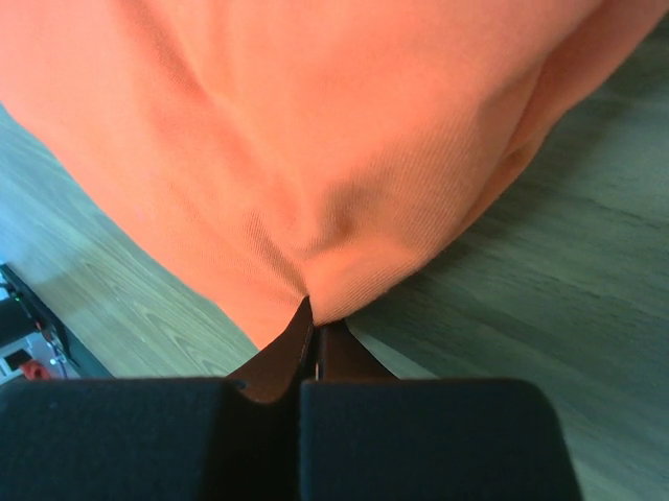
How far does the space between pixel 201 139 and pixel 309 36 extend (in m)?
0.06

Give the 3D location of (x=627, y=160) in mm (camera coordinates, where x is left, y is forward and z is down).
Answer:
(-55, 77, -18)

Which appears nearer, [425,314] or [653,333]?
[653,333]

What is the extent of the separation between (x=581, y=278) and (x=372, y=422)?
7.9 centimetres

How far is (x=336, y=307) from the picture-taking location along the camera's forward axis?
119mm

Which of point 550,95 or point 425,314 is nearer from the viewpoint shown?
point 550,95

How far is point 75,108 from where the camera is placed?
0.631 feet

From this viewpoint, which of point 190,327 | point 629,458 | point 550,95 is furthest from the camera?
point 190,327

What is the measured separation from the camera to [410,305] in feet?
0.42

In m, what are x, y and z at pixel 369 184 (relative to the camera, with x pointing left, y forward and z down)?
(-0.008, 0.099, -0.017)

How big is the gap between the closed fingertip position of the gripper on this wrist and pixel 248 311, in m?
0.04

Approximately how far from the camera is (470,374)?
12.4cm

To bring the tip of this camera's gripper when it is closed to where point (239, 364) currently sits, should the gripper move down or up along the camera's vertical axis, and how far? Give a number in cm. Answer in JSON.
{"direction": "down", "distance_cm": 4.2}

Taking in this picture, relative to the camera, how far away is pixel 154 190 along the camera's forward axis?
0.547 ft

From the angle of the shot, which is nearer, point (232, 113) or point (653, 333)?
point (653, 333)

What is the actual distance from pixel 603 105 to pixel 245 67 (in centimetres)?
9.1

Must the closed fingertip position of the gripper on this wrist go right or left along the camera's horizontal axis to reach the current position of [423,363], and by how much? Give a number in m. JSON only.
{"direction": "right", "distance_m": 0.034}

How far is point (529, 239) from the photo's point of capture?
0.10m

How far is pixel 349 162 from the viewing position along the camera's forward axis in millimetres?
100

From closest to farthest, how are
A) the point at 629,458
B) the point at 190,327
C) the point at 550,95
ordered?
the point at 550,95 < the point at 629,458 < the point at 190,327

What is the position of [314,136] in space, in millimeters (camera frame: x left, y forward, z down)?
(6, 107, -31)

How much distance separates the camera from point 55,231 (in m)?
0.35

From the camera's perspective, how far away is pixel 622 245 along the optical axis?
0.274 feet

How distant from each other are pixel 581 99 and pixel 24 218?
486 millimetres

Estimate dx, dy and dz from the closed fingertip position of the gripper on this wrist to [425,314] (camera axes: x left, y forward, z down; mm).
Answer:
(-32, -23, -1)
